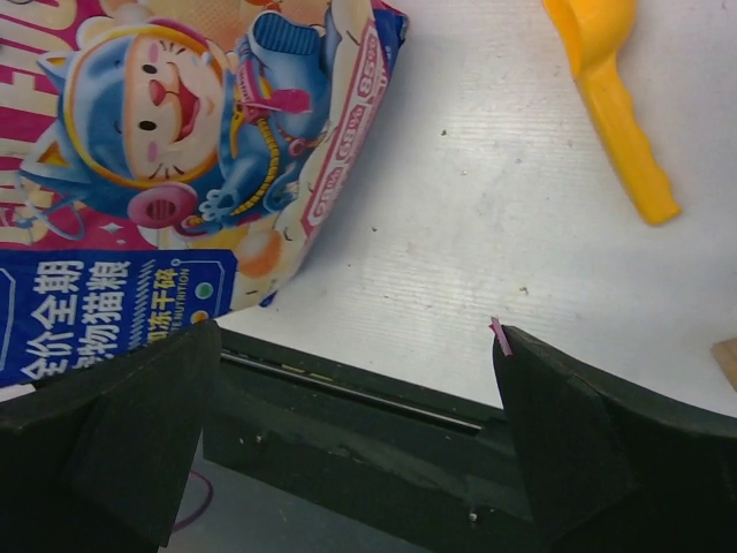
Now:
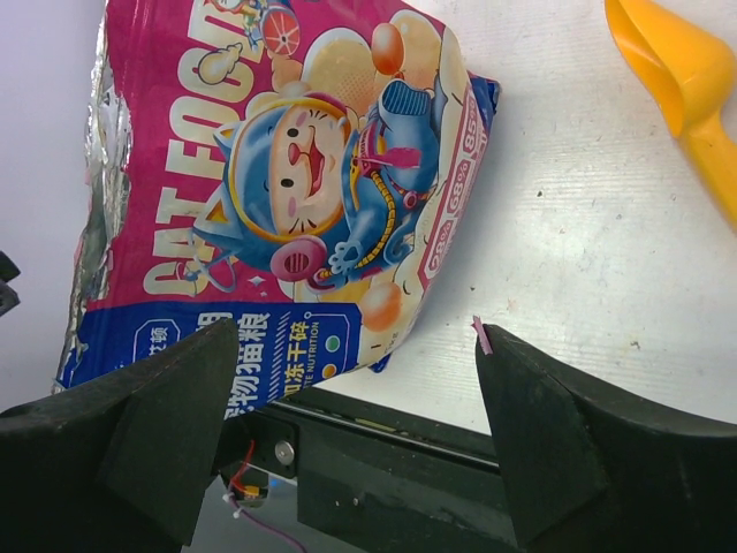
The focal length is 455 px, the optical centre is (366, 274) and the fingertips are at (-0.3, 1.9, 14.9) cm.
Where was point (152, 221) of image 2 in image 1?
out of view
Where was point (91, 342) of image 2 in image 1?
out of view
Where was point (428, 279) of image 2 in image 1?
[312, 226]
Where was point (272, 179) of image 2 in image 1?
[127, 120]
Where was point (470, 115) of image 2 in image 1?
[368, 56]
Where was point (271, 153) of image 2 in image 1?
[124, 91]
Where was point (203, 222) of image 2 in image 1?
[33, 165]
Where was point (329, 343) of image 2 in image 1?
[200, 290]
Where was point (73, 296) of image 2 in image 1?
out of view
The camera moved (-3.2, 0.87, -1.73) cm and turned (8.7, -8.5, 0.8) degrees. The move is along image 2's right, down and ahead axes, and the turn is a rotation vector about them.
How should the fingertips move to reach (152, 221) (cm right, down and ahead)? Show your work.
Match in image 1: out of view, so can't triangulate
Estimated depth ≈ 21.0 cm
Right of the camera = (x − centre x) × depth / focal length = (152 − 366) × 21.0 / 455 = -9.9 cm
Down from the camera = (y − centre y) × depth / focal length = (221 − 274) × 21.0 / 455 = -2.4 cm
From the fingertips = (right, down, depth) − fingertips = (-9.9, -2.4, 21.0) − (-0.3, 1.9, 14.9) = (-9.6, -4.3, 6.1) cm
Would the fingertips close on that exact spot? no
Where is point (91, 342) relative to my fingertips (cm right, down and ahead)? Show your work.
Match in image 1: out of view, so can't triangulate
Estimated depth ≈ 21.4 cm
Right of the camera ≈ -13.1 cm
Down from the camera ≈ 3.2 cm
From the fingertips = (right, down, depth) − fingertips = (-13.1, 3.2, 21.4) − (-0.3, 1.9, 14.9) = (-12.8, 1.3, 6.5) cm
Would the fingertips close on that exact spot? no
